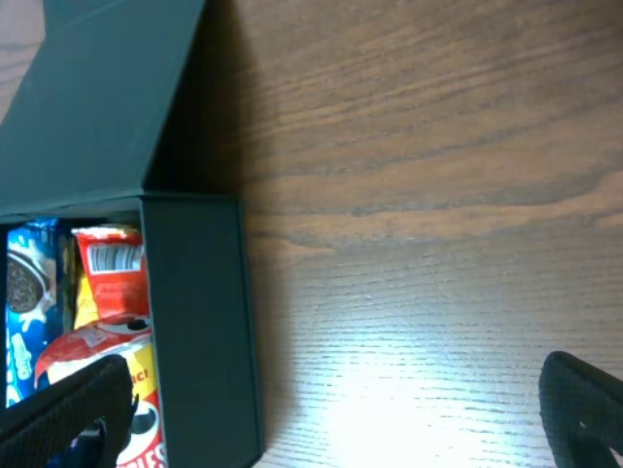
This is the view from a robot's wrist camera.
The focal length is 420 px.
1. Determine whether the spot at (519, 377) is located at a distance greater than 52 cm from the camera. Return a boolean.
False
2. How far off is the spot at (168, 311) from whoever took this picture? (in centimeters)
23.1 cm
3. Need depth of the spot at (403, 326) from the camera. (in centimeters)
23.9 cm
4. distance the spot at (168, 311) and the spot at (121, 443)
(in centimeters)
14.0 cm
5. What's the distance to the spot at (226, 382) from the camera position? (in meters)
0.265 m
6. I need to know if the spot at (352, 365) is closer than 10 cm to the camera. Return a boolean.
False
